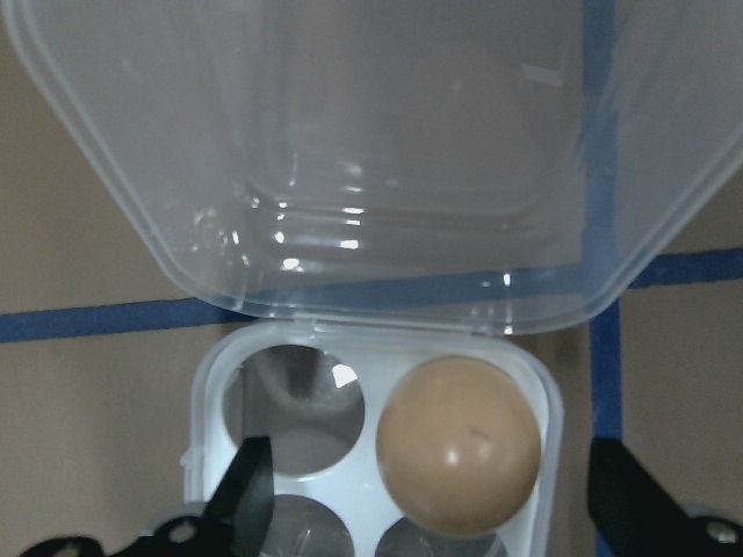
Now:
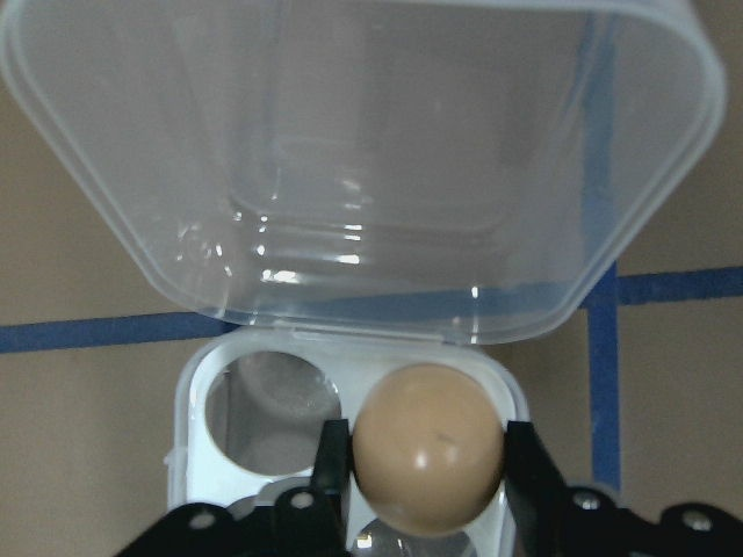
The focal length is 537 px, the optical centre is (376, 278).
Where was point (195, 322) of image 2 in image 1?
[182, 309]
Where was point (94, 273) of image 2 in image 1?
[75, 260]
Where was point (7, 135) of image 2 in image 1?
out of view
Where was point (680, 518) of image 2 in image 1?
on the gripper
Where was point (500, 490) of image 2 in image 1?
moved
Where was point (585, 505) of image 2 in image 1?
on the gripper
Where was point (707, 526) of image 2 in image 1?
on the gripper
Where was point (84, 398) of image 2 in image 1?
[66, 390]
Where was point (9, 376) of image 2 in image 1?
out of view
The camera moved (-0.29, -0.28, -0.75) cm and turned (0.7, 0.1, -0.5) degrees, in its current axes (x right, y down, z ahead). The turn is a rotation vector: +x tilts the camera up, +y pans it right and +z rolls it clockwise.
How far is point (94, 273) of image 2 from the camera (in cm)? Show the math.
Match in image 1: (75, 260)
Lens distortion: small
With the camera's turn undone = (75, 260) rotated by (-0.7, -0.1, 0.5) degrees = (74, 264)
Shift in x = 74 - 94 = -20 px
Pixels from centre = 74 - 376 = -302 px
Depth = (focal length * move right - pixels from centre * move ahead) / shift = (537 * (-0.29) - (-302) * (-0.75)) / (-20) = (-155.73 - 226.5) / (-20) = -382.23 / (-20) = 19.1 cm
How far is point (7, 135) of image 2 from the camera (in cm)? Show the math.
Match in image 1: out of view, so can't triangulate
Estimated depth: about 18.1 cm
